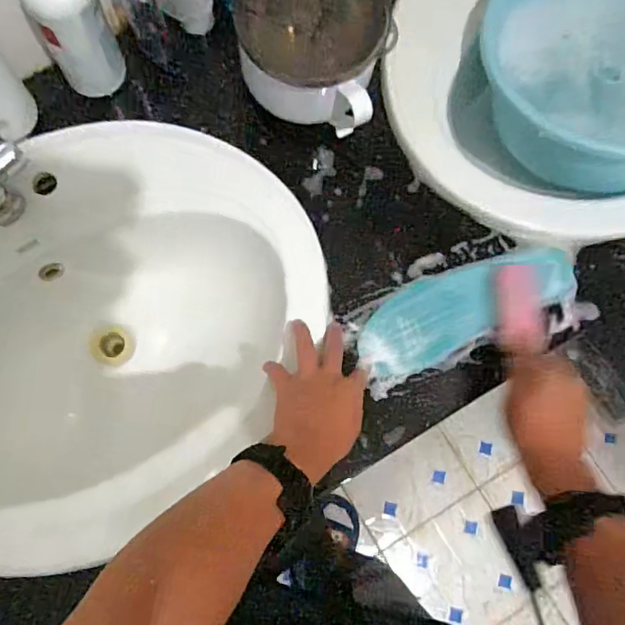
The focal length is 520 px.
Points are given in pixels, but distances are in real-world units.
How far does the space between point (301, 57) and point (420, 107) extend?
6.18 inches

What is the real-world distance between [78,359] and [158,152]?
0.279 meters

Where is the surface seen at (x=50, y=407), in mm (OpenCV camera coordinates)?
(-334, 122, 639)

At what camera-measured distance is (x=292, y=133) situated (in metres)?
0.626

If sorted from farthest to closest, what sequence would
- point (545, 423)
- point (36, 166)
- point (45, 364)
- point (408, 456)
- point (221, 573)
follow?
point (408, 456)
point (45, 364)
point (36, 166)
point (545, 423)
point (221, 573)

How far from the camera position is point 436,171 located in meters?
0.650

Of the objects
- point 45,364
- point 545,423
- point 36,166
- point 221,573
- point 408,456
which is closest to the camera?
point 221,573

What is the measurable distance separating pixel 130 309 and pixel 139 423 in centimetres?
15.3

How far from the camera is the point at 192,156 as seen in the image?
594 millimetres

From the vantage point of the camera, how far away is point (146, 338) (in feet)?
2.232

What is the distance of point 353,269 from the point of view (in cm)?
60.1

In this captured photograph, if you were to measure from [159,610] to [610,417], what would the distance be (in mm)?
1372

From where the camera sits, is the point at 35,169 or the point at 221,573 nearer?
the point at 221,573

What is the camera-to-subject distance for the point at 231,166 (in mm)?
597

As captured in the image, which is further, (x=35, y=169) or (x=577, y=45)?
(x=577, y=45)

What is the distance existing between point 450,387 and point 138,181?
42.6 cm

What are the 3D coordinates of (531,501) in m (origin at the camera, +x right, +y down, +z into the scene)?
(0.192, 0.168, 0.448)

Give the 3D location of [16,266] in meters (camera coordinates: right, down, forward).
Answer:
(-0.341, -0.052, 0.595)

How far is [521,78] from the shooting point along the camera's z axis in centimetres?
65.8

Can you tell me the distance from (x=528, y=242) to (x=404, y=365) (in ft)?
0.674

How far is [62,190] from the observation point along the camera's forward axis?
0.594 meters

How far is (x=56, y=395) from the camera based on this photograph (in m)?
0.645
